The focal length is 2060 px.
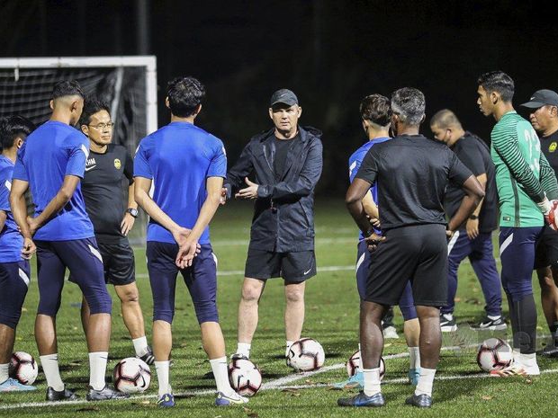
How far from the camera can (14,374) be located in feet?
50.9

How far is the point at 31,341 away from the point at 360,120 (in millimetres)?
47173

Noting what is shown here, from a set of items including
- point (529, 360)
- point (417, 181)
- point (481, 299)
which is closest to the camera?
point (417, 181)

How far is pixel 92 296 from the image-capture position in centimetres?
1412

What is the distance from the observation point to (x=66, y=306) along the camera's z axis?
82.0 feet

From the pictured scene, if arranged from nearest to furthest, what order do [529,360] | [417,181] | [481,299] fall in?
[417,181], [529,360], [481,299]

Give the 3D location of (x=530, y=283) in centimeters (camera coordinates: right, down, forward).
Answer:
(196, 58, 1604)

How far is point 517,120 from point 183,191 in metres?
3.08

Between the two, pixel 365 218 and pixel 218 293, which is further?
pixel 218 293

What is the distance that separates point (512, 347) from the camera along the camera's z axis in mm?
18275

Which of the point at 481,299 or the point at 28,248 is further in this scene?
the point at 481,299

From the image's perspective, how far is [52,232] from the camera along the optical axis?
13872 mm

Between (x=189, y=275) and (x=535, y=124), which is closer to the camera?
(x=189, y=275)

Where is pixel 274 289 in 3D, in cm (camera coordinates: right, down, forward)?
(-6, 109, 2808)

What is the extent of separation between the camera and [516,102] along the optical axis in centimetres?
6616

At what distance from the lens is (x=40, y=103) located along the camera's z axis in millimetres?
46892

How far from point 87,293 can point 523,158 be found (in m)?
3.48

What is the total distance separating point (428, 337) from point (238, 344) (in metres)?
3.58

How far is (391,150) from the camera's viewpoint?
44.0ft

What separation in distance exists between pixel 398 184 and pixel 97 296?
7.48 feet

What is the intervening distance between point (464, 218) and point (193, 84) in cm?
204

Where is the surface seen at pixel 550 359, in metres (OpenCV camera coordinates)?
(2.27, 1.26, 17.27)

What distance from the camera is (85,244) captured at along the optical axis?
14.0 m
